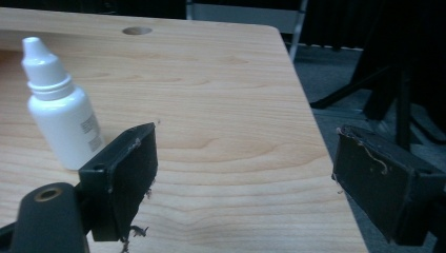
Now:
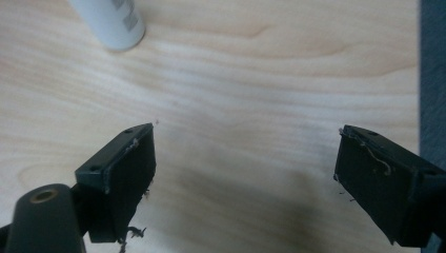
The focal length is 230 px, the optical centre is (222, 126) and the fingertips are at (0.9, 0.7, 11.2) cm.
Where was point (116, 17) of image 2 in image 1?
[84, 139]
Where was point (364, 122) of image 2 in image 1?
[306, 201]
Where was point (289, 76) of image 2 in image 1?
[236, 174]
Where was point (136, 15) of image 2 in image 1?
[100, 138]
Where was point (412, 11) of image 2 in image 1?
[311, 120]
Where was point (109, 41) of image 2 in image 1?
[72, 163]
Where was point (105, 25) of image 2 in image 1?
[71, 147]
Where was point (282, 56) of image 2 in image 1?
[227, 159]
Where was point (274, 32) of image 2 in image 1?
[217, 143]
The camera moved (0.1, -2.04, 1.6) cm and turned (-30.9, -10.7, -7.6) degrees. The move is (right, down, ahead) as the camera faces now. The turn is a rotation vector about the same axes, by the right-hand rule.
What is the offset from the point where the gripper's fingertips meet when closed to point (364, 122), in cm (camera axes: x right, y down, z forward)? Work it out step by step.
Same point in image 1: (306, 201)
Lens distortion: small
Corrected for the turn = (306, 201) rotated by (30.9, 10.7, 7.6) degrees = (352, 89)
Parallax in y = 89 - 122 = -33 px
Pixels from centre = 89 - 126 = -37 px
Depth = (focal length * move down - pixels from centre * move ahead) / parallax = (230 * (-2.04) - (-37) * 1.6) / (-33) = (-469.2 - (-59.2)) / (-33) = -410 / (-33) = 12.4 cm
Right of the camera = (x - centre x) * depth / focal length = (364 - 222) * 12.4 / 230 = 7.7 cm
Down from the camera = (y - centre y) * depth / focal length = (122 - 126) * 12.4 / 230 = -0.2 cm
From the fingertips = (right, down, depth) - fingertips = (7.7, -0.2, 12.4) - (0.9, 0.7, 11.2) = (6.8, -0.9, 1.2) cm
Would the fingertips close on that exact spot? no
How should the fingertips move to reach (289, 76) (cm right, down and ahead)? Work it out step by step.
Same point in image 1: (236, 174)
Lens distortion: small
Corrected for the turn = (236, 174) rotated by (30.9, 10.7, 7.6) degrees = (284, 51)
Parallax in y = 51 - 76 = -25 px
Pixels from centre = 51 - 126 = -75 px
Depth = (focal length * move down - pixels from centre * move ahead) / parallax = (230 * (-2.04) - (-75) * 1.6) / (-25) = (-469.2 - (-120)) / (-25) = -349.2 / (-25) = 14.0 cm
Right of the camera = (x - centre x) * depth / focal length = (289 - 222) * 14.0 / 230 = 4.1 cm
Down from the camera = (y - centre y) * depth / focal length = (76 - 126) * 14.0 / 230 = -3.0 cm
From the fingertips = (right, down, depth) - fingertips = (4.1, -3.0, 14.0) - (0.9, 0.7, 11.2) = (3.2, -3.7, 2.8) cm
Would the fingertips close on that exact spot? no
